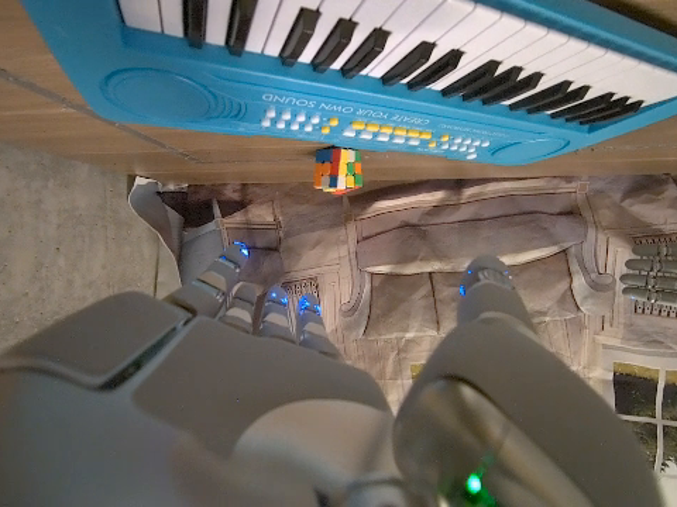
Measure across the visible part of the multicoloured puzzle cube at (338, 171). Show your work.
Actual span ≈ 7.4 cm
Edges: (315, 171), (361, 171)
Span in pixels = 361 − 315 = 46 px
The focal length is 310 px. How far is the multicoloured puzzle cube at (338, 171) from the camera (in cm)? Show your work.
Distance from the camera = focal length × actual span / span in pixels = 310 × 7.4 / 46 = 49.9 cm
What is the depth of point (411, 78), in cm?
19.5
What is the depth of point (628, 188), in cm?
74.8
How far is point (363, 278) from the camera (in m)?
0.847
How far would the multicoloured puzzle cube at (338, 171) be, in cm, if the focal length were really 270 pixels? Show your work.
Distance from the camera = focal length × actual span / span in pixels = 270 × 7.4 / 46 = 43.4 cm
